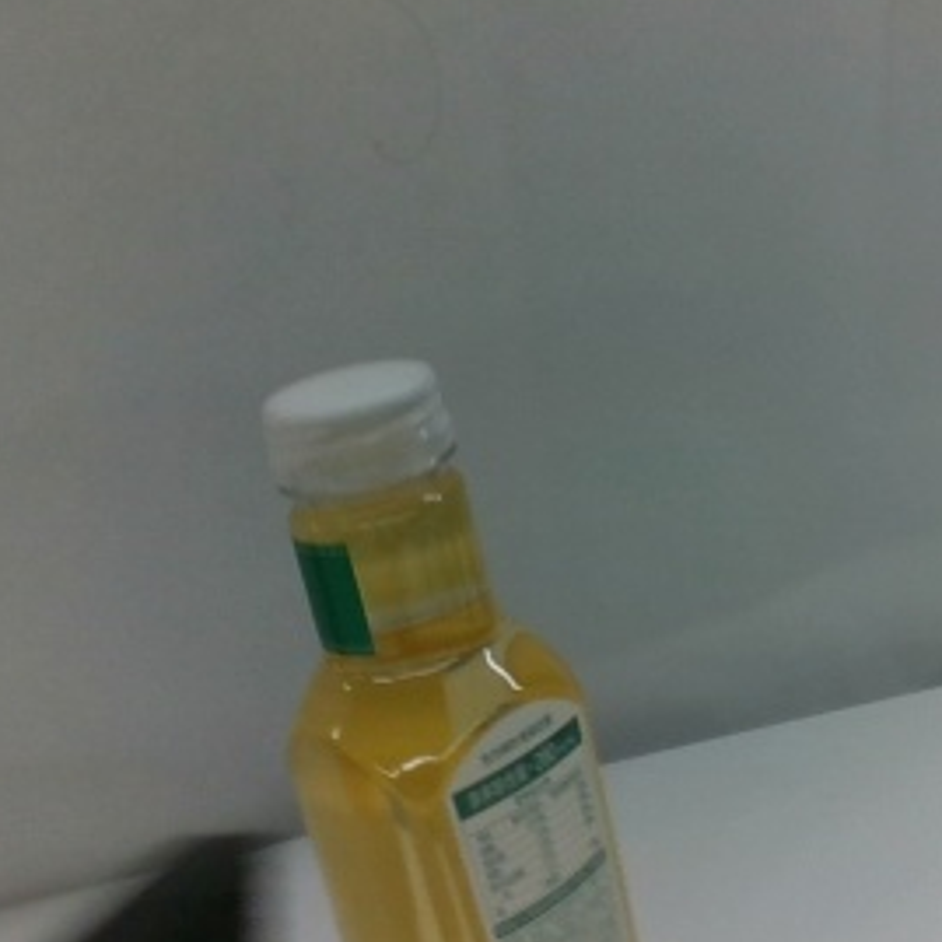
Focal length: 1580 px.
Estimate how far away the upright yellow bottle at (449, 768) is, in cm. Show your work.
Actual size ≈ 6.8 cm
Opposite edges: (302, 805), (591, 733)
Size in pixels = √((591 - 302)² + (805 - 733)²) = 298 px
Depth = focal length · actual size / size in pixels = 1580 · 6.8 / 298 = 36.1 cm
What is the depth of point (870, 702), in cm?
60.4
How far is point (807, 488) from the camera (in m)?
0.610
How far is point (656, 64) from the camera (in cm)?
54.7
